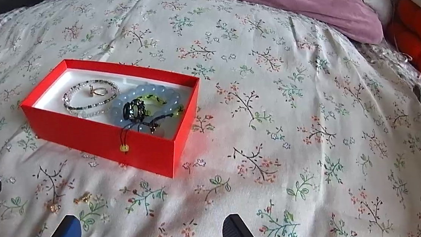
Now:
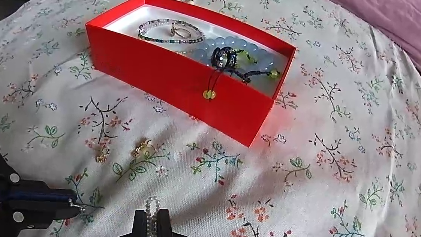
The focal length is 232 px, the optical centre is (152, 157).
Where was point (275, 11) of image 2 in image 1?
[189, 36]
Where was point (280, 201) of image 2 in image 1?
[203, 218]
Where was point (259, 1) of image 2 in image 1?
[172, 30]
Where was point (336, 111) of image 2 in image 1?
[255, 118]
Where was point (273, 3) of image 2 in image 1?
[186, 28]
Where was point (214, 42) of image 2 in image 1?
[126, 95]
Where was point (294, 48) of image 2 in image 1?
[197, 78]
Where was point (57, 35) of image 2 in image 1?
[2, 109]
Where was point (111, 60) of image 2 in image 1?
[48, 131]
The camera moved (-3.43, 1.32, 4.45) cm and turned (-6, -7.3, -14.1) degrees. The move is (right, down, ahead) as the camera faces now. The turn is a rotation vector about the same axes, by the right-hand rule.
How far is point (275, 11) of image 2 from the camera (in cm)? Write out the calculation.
Same point in image 1: (189, 36)
Lens distortion: too large to triangulate
Depth by eye ≈ 26.6 cm
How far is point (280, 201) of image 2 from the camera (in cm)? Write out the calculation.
Same point in image 1: (203, 218)
Lens distortion: too large to triangulate
Depth by eye ≈ 14.5 cm
